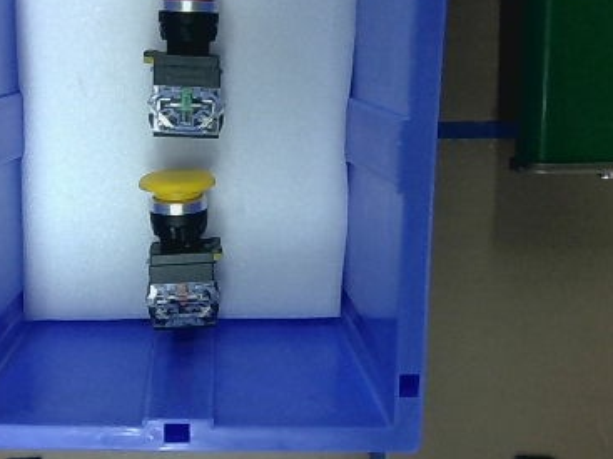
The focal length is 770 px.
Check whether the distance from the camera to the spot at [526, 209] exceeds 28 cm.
Yes

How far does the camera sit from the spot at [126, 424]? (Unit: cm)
Roughly 32 cm

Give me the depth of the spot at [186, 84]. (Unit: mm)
Roughly 362 mm

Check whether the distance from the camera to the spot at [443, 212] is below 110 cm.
Yes

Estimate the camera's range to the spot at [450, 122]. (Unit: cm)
Roughly 44 cm

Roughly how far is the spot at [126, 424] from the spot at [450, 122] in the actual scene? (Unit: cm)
Roughly 24 cm

